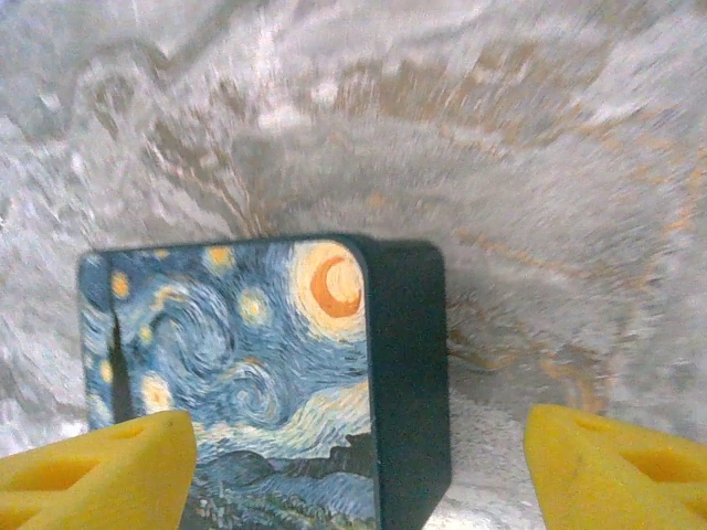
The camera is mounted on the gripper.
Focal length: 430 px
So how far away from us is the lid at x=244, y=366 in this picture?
164 mm

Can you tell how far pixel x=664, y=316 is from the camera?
157 mm

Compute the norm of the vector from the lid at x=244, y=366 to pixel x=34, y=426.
393 mm

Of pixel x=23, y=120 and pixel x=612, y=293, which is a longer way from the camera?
pixel x=23, y=120

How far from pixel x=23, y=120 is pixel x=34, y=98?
28 mm

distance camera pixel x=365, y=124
216 mm

